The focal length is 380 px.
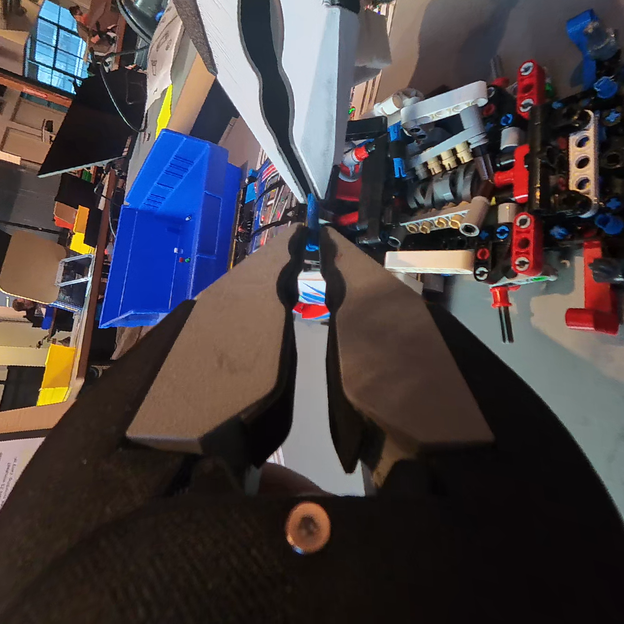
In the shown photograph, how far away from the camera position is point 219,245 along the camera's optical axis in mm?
427

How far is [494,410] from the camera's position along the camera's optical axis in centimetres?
7.2

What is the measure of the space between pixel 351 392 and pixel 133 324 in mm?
527

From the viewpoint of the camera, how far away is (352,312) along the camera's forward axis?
9.3cm

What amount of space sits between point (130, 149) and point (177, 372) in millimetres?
824

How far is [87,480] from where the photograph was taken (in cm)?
6.3

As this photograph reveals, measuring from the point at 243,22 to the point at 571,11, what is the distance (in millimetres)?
147

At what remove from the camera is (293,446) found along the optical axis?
29.9 centimetres

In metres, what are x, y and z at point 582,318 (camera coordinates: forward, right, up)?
(0.126, 0.089, -0.001)

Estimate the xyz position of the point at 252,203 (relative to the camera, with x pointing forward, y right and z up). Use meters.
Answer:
(0.303, -0.050, 0.092)

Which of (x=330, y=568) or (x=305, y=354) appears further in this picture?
(x=305, y=354)

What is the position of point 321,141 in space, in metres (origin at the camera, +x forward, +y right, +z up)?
(0.130, 0.003, 0.063)

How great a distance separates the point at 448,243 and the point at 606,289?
0.06 m

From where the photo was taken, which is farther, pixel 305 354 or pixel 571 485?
pixel 305 354

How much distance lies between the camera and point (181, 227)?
2.184 feet

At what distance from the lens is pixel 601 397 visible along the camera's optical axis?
0.461ft

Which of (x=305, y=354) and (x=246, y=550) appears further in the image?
(x=305, y=354)

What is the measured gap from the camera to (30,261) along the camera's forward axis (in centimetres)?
172.1

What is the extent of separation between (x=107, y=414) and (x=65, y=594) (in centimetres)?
2.8

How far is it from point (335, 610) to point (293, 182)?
132 millimetres

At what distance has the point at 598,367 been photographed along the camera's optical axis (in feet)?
0.46
